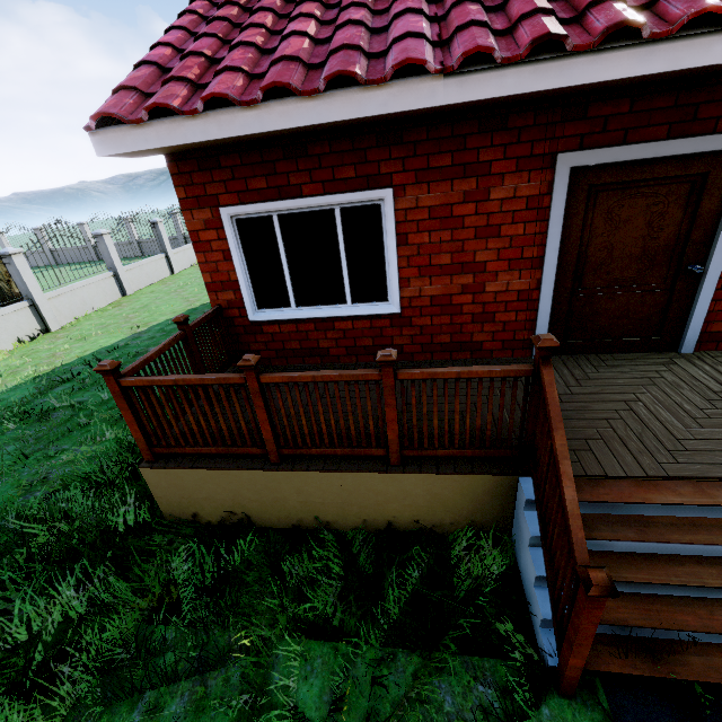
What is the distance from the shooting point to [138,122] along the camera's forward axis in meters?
3.32

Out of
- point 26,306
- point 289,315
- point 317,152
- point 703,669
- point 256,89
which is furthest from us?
point 26,306

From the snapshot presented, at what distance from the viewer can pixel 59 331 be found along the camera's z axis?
415 inches

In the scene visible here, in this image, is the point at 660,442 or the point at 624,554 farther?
the point at 660,442

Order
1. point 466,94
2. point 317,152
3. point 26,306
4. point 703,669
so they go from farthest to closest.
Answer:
point 26,306 → point 317,152 → point 466,94 → point 703,669

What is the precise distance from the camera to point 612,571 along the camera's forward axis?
98.7 inches

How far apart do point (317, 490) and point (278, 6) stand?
5423 millimetres

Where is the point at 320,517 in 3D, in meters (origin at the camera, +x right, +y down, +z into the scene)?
(-0.39, 1.52, 3.50)

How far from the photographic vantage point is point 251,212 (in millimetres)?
4168

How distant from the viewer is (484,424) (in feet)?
11.5

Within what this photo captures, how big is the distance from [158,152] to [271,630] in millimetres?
4641

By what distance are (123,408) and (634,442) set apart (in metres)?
4.48

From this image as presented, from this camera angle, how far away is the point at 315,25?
3699 mm

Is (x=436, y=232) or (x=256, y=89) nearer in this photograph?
(x=256, y=89)

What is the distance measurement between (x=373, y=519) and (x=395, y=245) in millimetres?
2914

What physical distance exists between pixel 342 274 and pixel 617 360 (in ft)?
11.2

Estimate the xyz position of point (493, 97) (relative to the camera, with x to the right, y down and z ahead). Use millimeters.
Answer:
(1070, -2126, 2914)

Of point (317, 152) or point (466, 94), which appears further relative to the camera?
point (317, 152)

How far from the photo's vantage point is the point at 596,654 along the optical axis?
2.35 m

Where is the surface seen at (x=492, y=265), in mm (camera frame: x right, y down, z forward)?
(1493, -1083, 4102)

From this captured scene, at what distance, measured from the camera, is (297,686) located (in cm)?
246

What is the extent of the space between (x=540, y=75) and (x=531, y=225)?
4.52 feet

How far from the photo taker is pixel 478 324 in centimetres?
445
